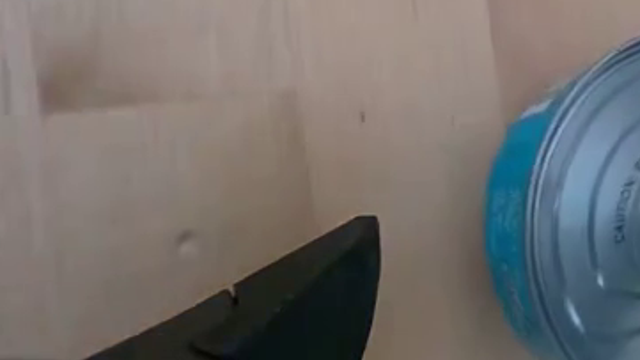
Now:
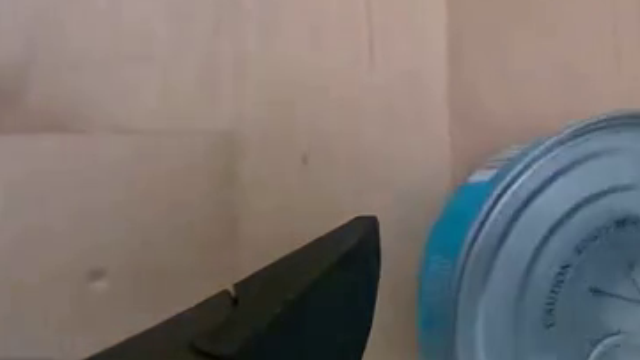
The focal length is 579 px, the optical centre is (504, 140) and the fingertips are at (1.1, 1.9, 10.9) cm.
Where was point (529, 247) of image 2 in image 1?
[593, 169]
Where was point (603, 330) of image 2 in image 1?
out of view
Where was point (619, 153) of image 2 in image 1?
out of view
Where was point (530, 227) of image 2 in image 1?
[591, 151]
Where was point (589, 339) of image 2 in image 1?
out of view
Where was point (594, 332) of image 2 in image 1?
out of view
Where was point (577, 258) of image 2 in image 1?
[638, 175]
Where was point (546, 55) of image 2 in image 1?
out of view
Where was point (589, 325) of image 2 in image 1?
out of view
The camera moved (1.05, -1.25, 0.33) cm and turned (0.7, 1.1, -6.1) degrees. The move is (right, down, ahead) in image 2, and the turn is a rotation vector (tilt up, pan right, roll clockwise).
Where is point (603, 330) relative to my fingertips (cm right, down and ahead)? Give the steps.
Same point in image 1: out of view, so can't triangulate
Depth by eye ≈ 11.2 cm
Right of the camera = (x - centre x) × depth / focal length = (603 - 504) × 11.2 / 579 = 1.9 cm
Down from the camera = (y - centre y) × depth / focal length = (330 - 140) × 11.2 / 579 = 3.7 cm
From the fingertips = (right, down, depth) - fingertips = (1.9, 3.7, 11.2) - (1.1, 1.9, 10.9) = (0.8, 1.8, 0.3) cm
Is that point where the fingertips would close? no
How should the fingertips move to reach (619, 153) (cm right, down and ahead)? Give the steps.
Same point in image 1: out of view, so can't triangulate
Depth by eye ≈ 11.4 cm
Right of the camera = (x - centre x) × depth / focal length = (619 - 504) × 11.4 / 579 = 2.3 cm
Down from the camera = (y - centre y) × depth / focal length = (153 - 140) × 11.4 / 579 = 0.3 cm
From the fingertips = (right, down, depth) - fingertips = (2.3, 0.3, 11.4) - (1.1, 1.9, 10.9) = (1.2, -1.6, 0.5) cm
Is that point where the fingertips would close? maybe
